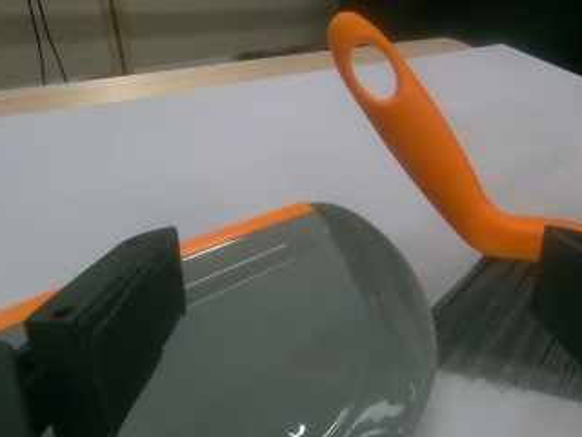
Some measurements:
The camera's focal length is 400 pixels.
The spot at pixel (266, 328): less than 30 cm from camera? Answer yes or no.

Yes

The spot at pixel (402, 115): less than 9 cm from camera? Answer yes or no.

No

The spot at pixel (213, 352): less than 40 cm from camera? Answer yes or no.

Yes

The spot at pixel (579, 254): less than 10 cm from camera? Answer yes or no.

Yes

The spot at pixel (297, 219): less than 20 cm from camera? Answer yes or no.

No

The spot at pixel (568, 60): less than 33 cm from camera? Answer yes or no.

No

